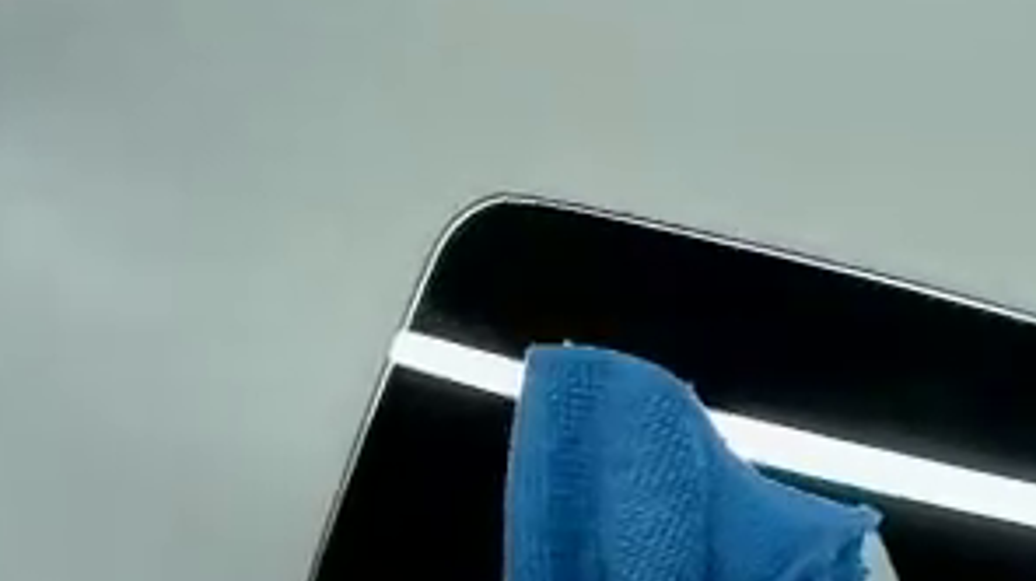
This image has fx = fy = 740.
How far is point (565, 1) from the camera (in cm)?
19.6
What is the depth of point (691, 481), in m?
0.114
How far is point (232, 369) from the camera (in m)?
0.182
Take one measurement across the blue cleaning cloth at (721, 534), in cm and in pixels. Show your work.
Actual span ≈ 5.9 cm
Endpoints: (506, 506), (860, 552)
Span in the image = √((860 - 506)² + (552 - 506)²) = 357 px
